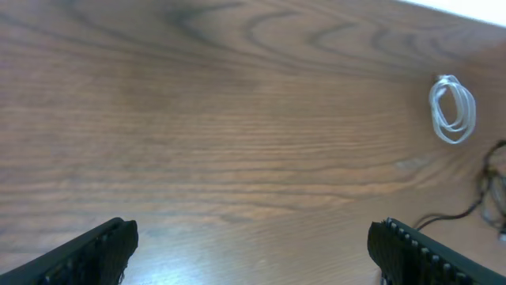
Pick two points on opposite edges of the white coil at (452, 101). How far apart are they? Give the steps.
True size ≈ 14.0 cm
Endpoints: (452, 75), (452, 143)
Size in the image = 143 - 75 = 68 px
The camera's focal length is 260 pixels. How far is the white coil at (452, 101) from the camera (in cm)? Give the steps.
Distance from the camera = focal length · true size / size in the image = 260 · 14.0 / 68 = 53.5 cm
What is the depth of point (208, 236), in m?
0.297
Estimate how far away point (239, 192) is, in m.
0.317
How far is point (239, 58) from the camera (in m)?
0.335
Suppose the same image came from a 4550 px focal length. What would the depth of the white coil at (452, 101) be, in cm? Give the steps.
Distance from the camera = focal length · true size / size in the image = 4550 · 14.0 / 68 = 936.8 cm
